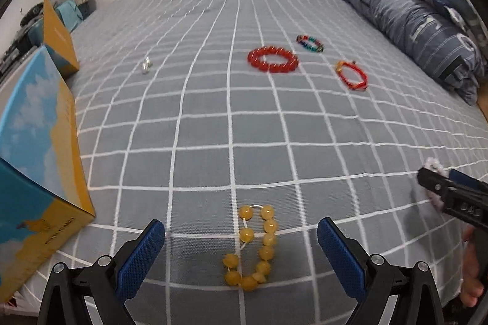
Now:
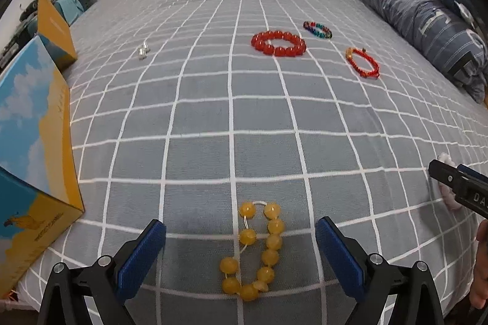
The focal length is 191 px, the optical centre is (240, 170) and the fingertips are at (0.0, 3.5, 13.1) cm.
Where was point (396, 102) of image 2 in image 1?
[383, 112]
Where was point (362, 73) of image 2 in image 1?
[350, 86]
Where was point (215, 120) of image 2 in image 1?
[216, 134]
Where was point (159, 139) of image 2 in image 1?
[165, 151]
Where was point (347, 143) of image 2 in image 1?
[334, 152]
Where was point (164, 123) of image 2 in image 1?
[169, 136]
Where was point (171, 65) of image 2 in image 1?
[174, 81]
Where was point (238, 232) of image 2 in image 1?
[238, 231]
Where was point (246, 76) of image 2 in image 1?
[243, 93]
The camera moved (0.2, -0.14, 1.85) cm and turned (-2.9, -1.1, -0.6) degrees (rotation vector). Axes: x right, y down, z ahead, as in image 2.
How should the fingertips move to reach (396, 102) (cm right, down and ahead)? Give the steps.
In image 1: (383, 112)
Lens distortion: too large to triangulate
Estimated depth ~ 16.4 cm
Right of the camera ~ 19.2 cm
Down from the camera ~ -8.3 cm
From the fingertips = (right, down, depth) - fingertips = (19.2, -8.3, 16.4) - (0.0, 3.5, 13.1) = (19.2, -11.8, 3.3) cm
Between the fingers? no
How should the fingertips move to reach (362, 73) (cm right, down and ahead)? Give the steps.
In image 1: (350, 86)
Lens distortion: too large to triangulate
Estimated depth ~ 17.8 cm
Right of the camera ~ 15.1 cm
Down from the camera ~ -12.0 cm
From the fingertips = (right, down, depth) - fingertips = (15.1, -12.0, 17.8) - (0.0, 3.5, 13.1) = (15.1, -15.5, 4.7) cm
Between the fingers? no
